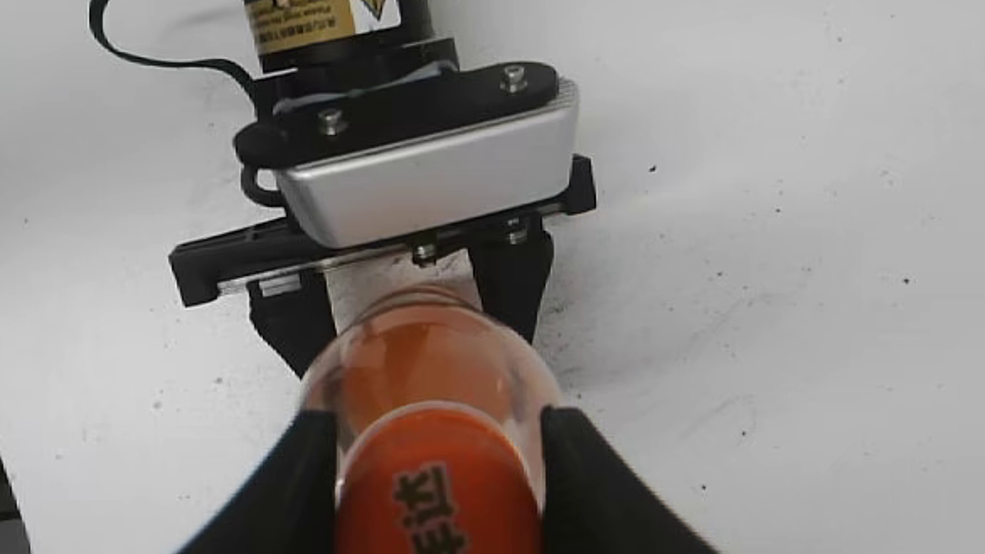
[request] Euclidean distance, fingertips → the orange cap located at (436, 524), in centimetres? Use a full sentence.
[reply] The orange cap located at (436, 524) is located 2.0 cm from the end effector's fingertips.
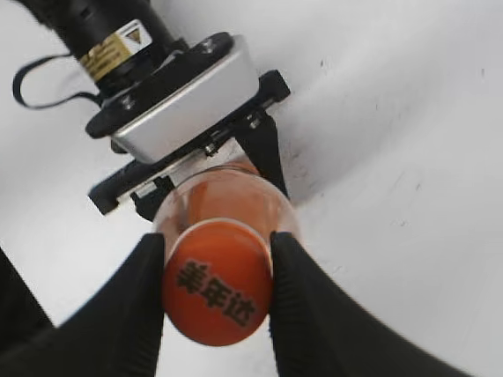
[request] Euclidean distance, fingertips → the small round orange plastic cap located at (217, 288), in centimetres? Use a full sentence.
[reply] The small round orange plastic cap located at (217, 288) is located 2.0 cm from the end effector's fingertips.
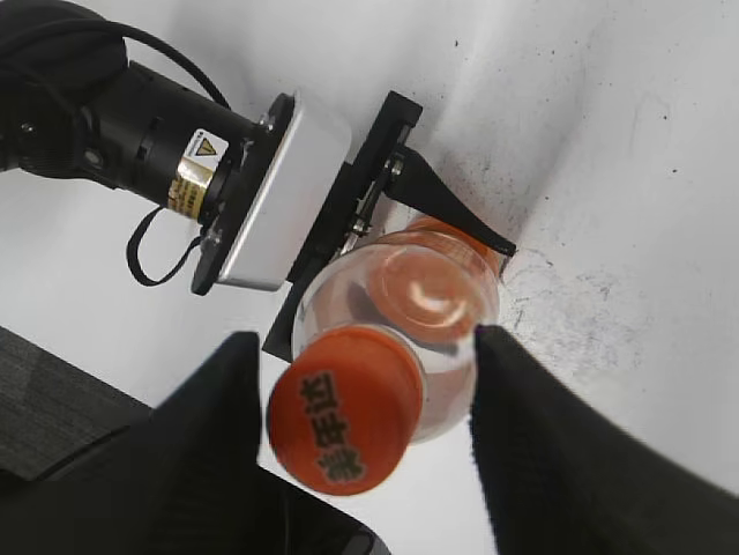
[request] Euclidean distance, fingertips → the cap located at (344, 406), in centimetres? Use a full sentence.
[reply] The cap located at (344, 406) is located 2.4 cm from the end effector's fingertips.
